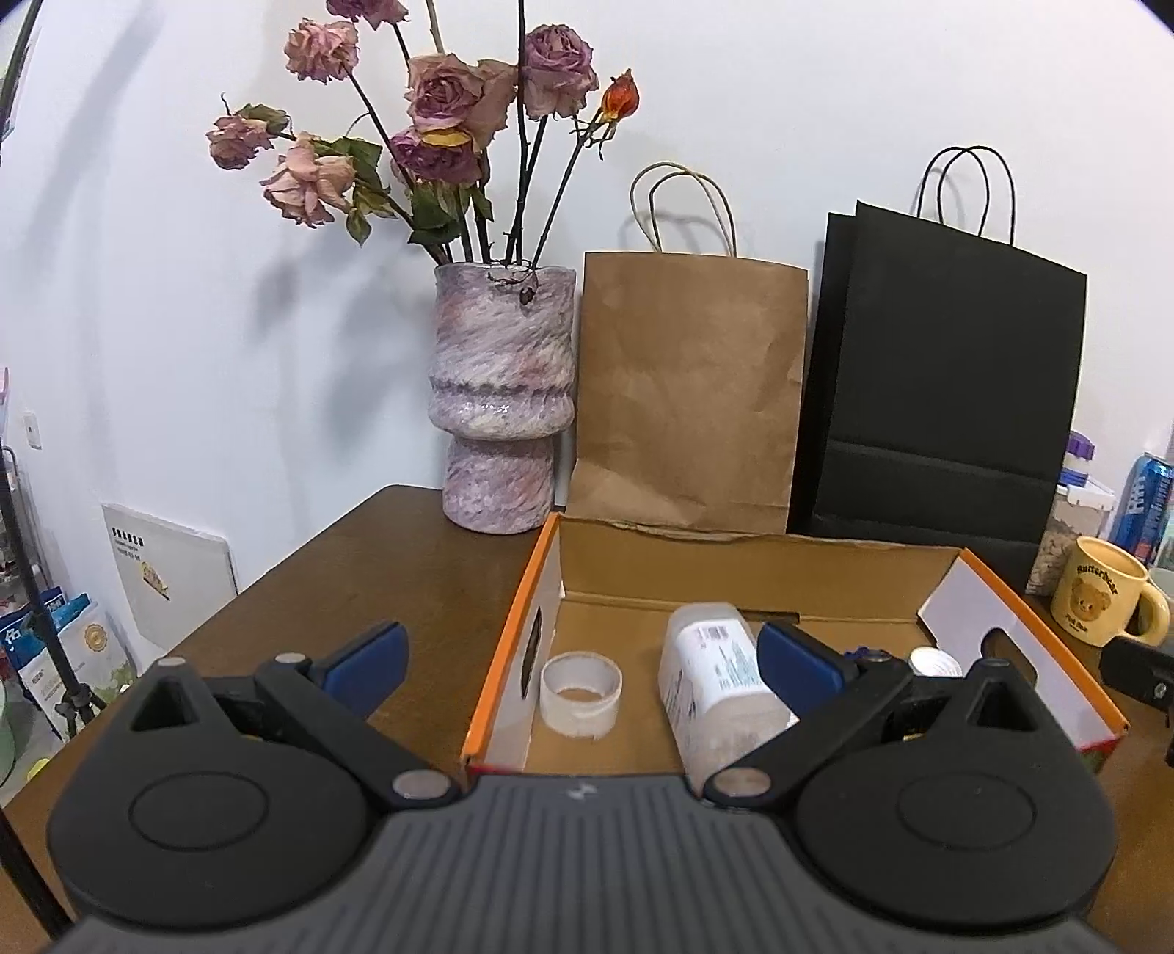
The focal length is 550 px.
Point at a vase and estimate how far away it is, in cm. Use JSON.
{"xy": [503, 359], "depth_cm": 42.9}
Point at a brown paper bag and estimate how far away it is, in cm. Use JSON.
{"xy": [690, 346], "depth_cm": 45.8}
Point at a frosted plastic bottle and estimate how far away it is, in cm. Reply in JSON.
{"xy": [719, 707], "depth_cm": 21.8}
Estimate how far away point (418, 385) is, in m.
0.587
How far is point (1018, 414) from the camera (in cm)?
36.3
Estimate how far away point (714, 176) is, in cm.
45.5
